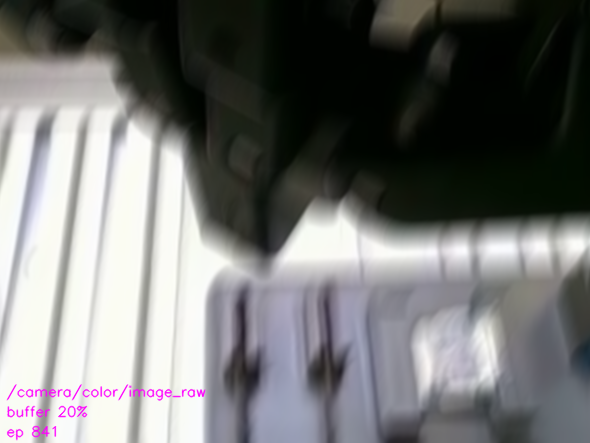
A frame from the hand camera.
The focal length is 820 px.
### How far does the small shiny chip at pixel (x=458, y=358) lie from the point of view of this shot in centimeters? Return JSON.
{"answer_cm": 35.0}

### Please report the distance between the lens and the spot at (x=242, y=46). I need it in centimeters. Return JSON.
{"answer_cm": 8.9}

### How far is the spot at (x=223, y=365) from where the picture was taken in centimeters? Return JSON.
{"answer_cm": 35.6}

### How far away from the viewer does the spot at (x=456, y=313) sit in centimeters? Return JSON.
{"answer_cm": 36.8}

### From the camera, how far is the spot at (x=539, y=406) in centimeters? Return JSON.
{"answer_cm": 35.0}

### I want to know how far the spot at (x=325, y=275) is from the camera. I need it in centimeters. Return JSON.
{"answer_cm": 37.8}

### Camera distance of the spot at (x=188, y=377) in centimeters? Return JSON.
{"answer_cm": 35.9}

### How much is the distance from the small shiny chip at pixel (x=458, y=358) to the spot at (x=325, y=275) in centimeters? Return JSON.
{"answer_cm": 7.0}

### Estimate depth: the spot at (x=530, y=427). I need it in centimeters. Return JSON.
{"answer_cm": 34.6}

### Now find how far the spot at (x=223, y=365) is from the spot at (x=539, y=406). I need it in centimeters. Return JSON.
{"answer_cm": 13.5}

